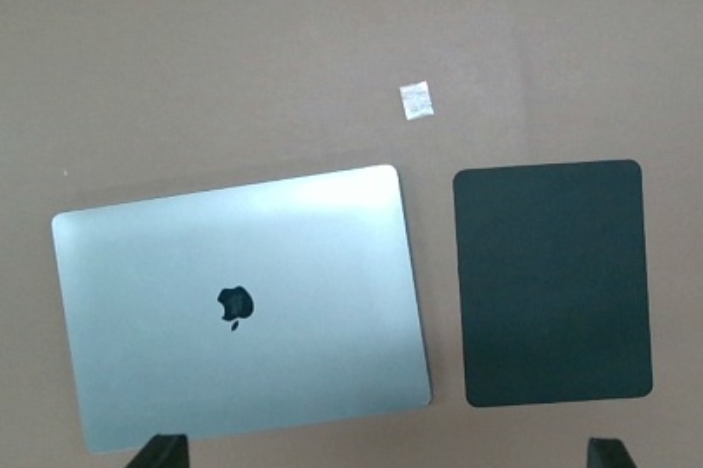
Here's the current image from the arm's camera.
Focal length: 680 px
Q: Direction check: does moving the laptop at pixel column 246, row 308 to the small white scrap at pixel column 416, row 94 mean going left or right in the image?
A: right
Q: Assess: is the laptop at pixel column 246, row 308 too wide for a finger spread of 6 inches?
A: yes
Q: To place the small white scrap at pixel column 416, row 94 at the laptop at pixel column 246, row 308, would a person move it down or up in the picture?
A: down
